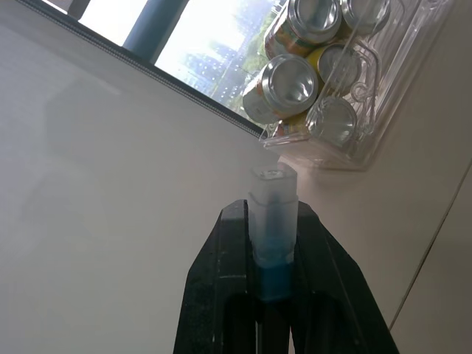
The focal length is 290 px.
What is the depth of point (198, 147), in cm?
58.9
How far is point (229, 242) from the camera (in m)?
0.07
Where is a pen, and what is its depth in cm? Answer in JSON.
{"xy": [274, 221], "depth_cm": 6.6}
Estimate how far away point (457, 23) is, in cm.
27.2
